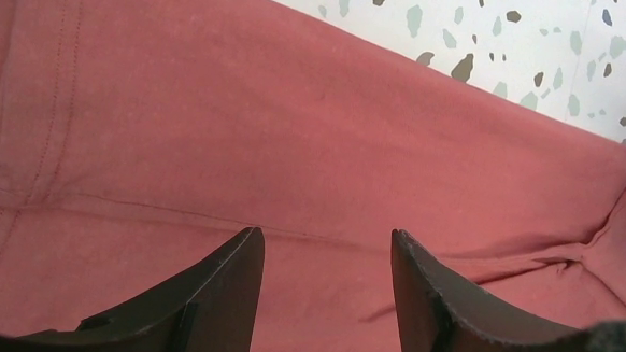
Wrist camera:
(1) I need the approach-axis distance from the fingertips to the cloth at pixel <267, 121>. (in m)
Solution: around 0.095m
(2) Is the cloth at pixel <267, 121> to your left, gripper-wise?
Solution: yep
